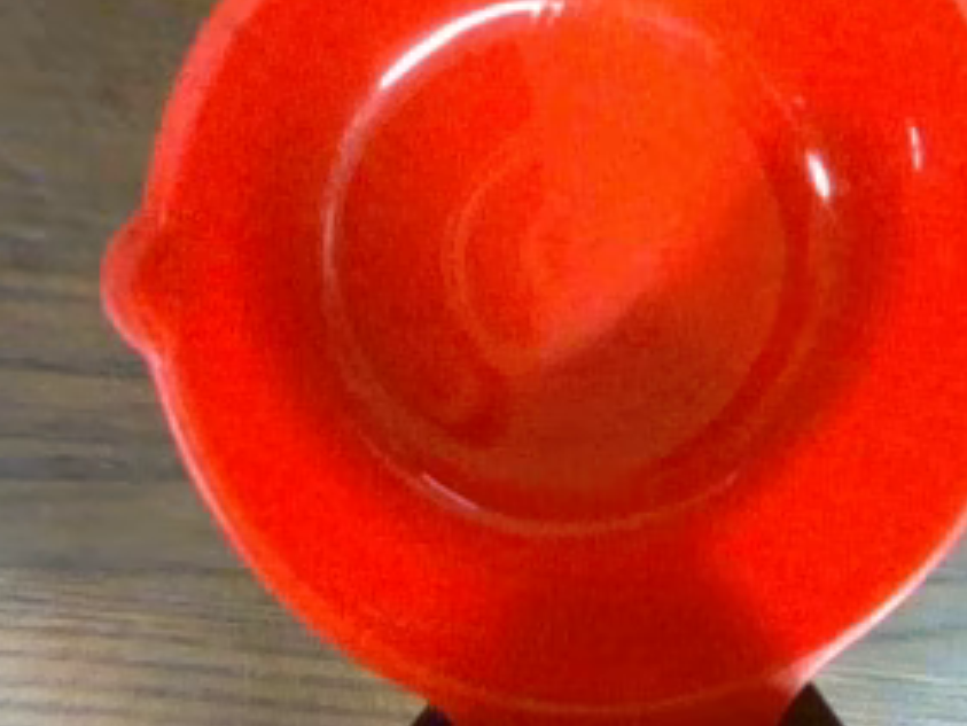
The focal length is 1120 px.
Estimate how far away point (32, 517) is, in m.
0.120
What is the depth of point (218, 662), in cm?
12.3
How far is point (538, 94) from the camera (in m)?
0.102
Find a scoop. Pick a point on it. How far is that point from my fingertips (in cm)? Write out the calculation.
Where the fingertips would meet: at (641, 703), depth ≈ 9.5 cm
Scoop: at (593, 273), depth ≈ 10.4 cm
Forward = object depth - fingertip depth = 10.4 - 9.5 = 0.9 cm
Right of the fingertips ≈ -0.5 cm
Down from the fingertips ≈ -3.7 cm
Total distance = √(forward² + right² + down²) = √(0.9² + (-0.5)² + (-3.7)²) = 3.8 cm
